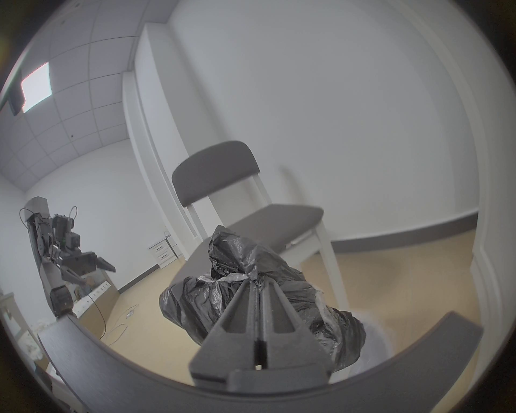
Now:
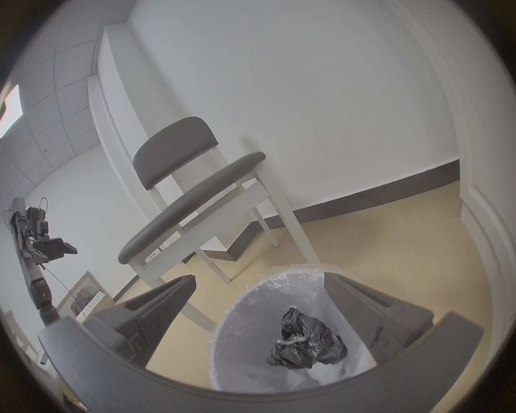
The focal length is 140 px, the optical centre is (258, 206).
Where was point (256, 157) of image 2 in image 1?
[317, 216]
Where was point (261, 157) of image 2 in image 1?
[320, 215]
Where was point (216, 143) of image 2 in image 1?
[258, 170]
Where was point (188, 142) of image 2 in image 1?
[231, 167]
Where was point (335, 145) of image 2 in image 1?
[371, 189]
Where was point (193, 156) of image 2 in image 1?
[234, 181]
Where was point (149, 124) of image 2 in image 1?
[186, 133]
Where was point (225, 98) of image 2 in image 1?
[269, 125]
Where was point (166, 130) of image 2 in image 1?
[209, 151]
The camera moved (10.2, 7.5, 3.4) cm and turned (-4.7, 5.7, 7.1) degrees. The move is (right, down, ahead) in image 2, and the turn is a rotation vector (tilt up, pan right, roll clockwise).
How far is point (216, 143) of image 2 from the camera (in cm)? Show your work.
Match in image 1: (258, 170)
Lens distortion: too large to triangulate
Depth by eye ~ 57.4 cm
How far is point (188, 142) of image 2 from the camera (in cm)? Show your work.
Match in image 1: (231, 167)
Lens distortion: too large to triangulate
Depth by eye ~ 53.2 cm
